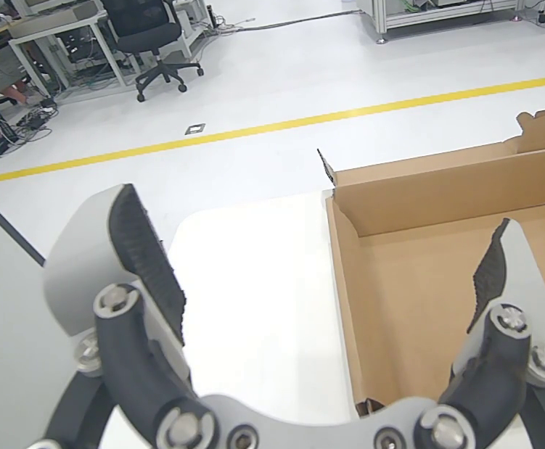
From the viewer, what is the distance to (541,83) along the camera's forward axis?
5.827 ft

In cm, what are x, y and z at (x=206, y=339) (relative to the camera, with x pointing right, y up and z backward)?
(-6.6, -11.5, -36.5)

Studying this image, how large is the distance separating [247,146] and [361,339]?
188.1 centimetres

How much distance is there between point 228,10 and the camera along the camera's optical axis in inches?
171.55

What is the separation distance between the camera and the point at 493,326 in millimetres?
74

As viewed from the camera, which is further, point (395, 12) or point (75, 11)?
point (75, 11)

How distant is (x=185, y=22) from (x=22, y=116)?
69.24 inches

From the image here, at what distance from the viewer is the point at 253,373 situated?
32.7 cm

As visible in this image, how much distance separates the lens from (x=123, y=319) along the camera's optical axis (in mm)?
84

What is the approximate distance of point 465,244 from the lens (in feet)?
1.148

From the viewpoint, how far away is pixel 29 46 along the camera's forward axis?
343.3cm

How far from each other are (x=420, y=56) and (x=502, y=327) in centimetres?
281.8

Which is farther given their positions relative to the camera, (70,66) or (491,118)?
(70,66)

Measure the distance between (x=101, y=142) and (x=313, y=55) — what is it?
1791 mm

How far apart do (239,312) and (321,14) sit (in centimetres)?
403.0

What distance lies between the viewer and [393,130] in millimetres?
1788

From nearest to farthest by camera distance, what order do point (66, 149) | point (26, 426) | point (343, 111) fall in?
point (26, 426), point (343, 111), point (66, 149)

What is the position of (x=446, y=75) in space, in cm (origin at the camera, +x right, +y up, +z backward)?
(113.9, 97.8, -209.0)

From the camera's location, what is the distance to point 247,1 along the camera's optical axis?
14.730ft

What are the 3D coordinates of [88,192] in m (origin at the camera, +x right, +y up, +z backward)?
(-1.065, 0.187, -2.115)

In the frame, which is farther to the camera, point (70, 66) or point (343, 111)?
point (70, 66)

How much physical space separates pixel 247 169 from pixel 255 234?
1455 mm

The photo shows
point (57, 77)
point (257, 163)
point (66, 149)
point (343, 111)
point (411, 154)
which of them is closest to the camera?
point (411, 154)
